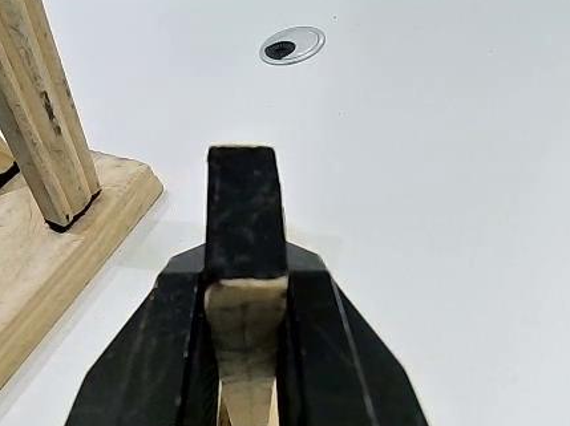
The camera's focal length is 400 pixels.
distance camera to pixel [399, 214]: 23.4 centimetres.
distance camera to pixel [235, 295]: 6.4 centimetres.
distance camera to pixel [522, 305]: 19.1 centimetres.
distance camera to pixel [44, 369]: 21.1 centimetres.
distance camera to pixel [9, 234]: 24.6 centimetres.
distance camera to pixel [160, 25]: 45.5 centimetres.
